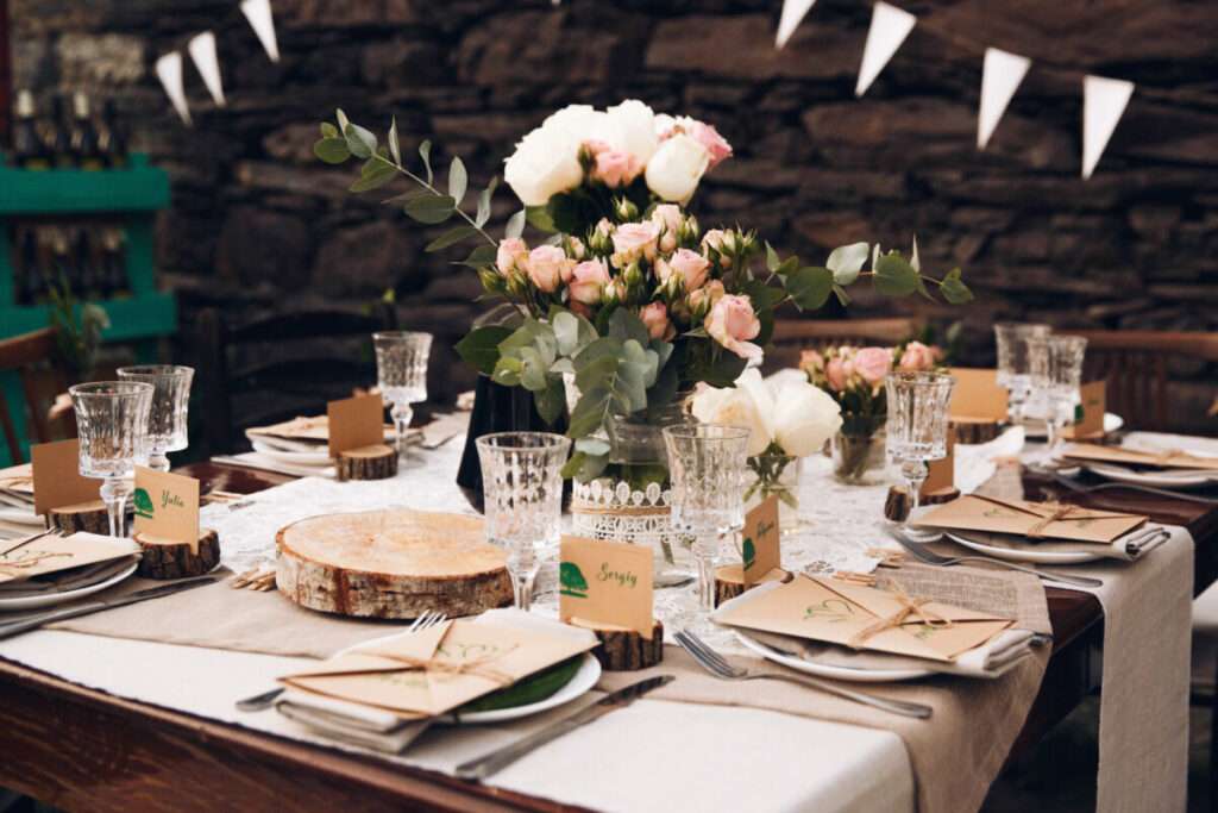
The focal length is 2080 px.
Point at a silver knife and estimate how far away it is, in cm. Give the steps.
Position in the image: (557, 729)
Edges: (459, 775), (673, 675)
Apparent span = √((673 - 459)² + (775 - 675)²) = 236 px
Actual span ≈ 14.4 cm
Depth = focal length · actual span / apparent span = 2080 · 14.4 / 236 = 126.9 cm
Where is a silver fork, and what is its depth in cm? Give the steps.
Position in the image: (826, 687)
Edges: (677, 643), (928, 715)
Apparent span = √((928 - 677)² + (715 - 643)²) = 261 px
Actual span ≈ 17.4 cm
Depth = focal length · actual span / apparent span = 2080 · 17.4 / 261 = 138.7 cm
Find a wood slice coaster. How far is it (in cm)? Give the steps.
Position in the image: (393, 566)
Edges: (277, 558), (507, 570)
Apparent span = √((507 - 277)² + (570 - 558)²) = 230 px
Actual span ≈ 16.6 cm
Depth = focal length · actual span / apparent span = 2080 · 16.6 / 230 = 150.1 cm
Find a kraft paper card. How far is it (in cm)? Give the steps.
Position in the image: (437, 665)
Edges: (283, 680), (594, 640)
Apparent span = √((594 - 283)² + (680 - 640)²) = 314 px
Actual span ≈ 19.4 cm
Depth = focal length · actual span / apparent span = 2080 · 19.4 / 314 = 128.5 cm
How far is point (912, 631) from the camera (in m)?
1.39
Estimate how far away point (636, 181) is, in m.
1.66
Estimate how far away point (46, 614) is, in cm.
147.0
